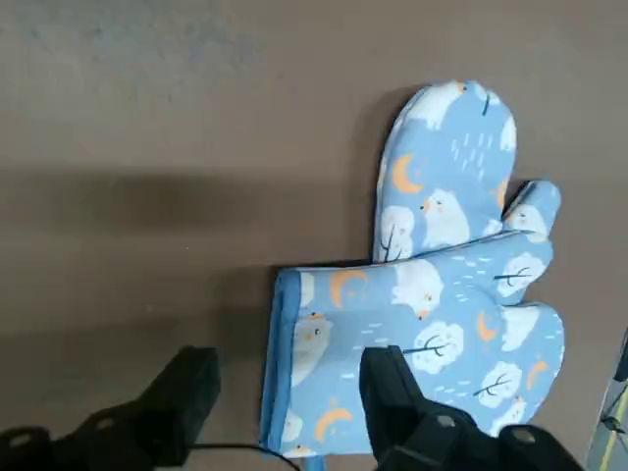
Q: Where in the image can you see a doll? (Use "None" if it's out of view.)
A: None
